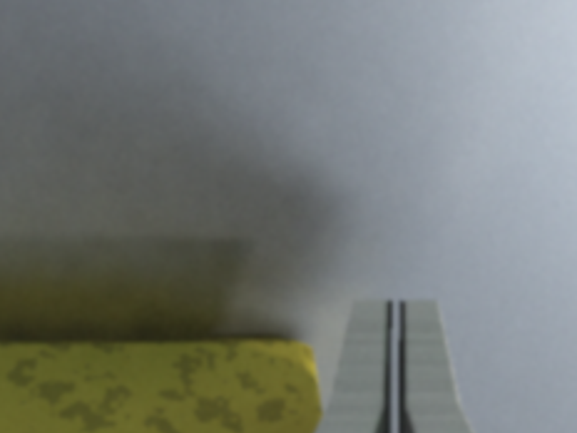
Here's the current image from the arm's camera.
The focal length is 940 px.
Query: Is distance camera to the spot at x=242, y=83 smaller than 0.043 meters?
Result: no
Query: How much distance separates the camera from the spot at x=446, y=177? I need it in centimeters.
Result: 12.0 centimeters
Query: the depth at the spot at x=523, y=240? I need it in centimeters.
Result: 13.0 centimeters
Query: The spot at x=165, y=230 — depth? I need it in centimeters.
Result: 12.1 centimeters
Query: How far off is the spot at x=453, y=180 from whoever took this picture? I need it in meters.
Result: 0.120 meters
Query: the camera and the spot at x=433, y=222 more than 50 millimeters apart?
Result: yes
